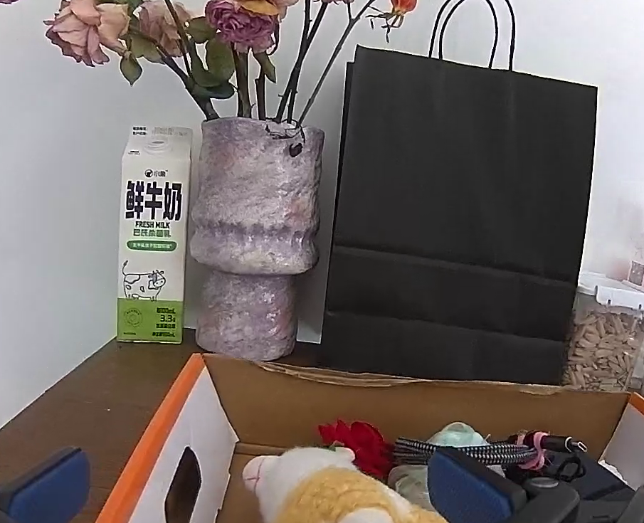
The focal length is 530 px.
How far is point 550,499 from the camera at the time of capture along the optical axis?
0.09 m

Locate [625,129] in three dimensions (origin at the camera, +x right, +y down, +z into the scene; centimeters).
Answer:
(39.5, -17.9, 59.3)

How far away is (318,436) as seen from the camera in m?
0.36

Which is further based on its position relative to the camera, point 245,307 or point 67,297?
point 67,297

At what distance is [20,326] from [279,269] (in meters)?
0.42

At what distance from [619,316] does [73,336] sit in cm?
68.7

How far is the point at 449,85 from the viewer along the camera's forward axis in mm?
508

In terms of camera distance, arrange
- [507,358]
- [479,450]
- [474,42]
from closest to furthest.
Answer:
1. [479,450]
2. [507,358]
3. [474,42]

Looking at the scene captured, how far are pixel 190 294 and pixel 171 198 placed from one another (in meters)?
0.11

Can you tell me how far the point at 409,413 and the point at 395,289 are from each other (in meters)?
0.19

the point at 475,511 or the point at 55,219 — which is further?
the point at 55,219

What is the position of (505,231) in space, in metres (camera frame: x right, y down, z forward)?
(0.184, -0.033, 0.512)

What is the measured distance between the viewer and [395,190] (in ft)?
1.69

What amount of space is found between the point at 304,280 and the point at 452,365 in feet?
0.61

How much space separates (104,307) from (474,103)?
0.52 m

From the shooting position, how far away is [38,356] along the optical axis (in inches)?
26.62

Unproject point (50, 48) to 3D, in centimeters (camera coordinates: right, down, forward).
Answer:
(-35.0, -29.7, 60.6)

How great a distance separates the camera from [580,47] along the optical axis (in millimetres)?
581

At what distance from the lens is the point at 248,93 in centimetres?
48.6

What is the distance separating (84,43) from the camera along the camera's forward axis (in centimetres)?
38.7

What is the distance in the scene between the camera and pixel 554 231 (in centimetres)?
50.2

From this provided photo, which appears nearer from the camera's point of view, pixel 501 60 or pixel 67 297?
pixel 501 60

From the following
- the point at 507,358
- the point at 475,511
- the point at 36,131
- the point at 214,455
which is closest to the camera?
the point at 475,511
